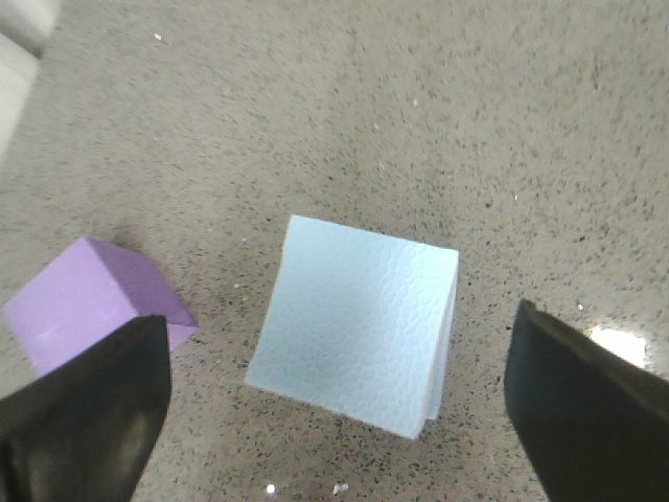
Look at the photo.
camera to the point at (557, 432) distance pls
approx. 8.9cm

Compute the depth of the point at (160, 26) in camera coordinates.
approx. 37.2cm

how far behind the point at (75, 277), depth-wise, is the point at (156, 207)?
approx. 7.1cm

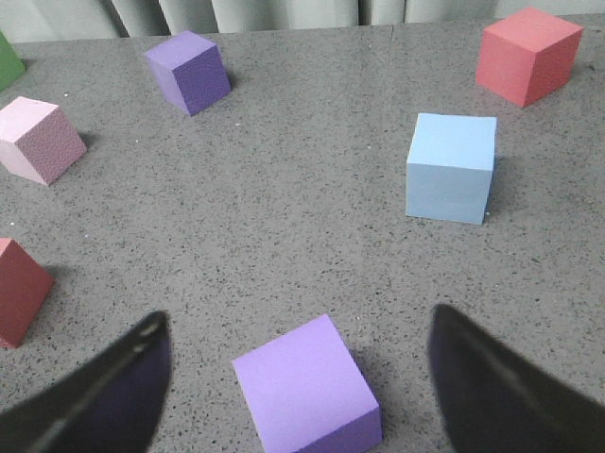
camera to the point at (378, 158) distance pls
approx. 43.7cm

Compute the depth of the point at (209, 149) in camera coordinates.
approx. 48.4cm

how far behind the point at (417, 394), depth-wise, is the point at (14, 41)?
approx. 44.7cm

